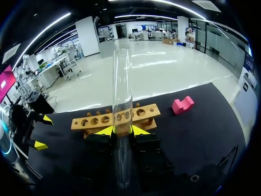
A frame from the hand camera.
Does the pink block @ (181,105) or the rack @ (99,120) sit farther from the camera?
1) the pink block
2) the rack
1
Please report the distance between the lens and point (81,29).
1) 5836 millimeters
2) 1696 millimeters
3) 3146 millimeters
3
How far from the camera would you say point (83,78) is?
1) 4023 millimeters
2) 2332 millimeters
2
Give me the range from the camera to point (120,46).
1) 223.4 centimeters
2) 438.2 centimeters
2
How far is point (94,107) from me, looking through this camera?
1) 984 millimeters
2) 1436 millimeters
2
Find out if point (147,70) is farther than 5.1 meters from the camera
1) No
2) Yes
1
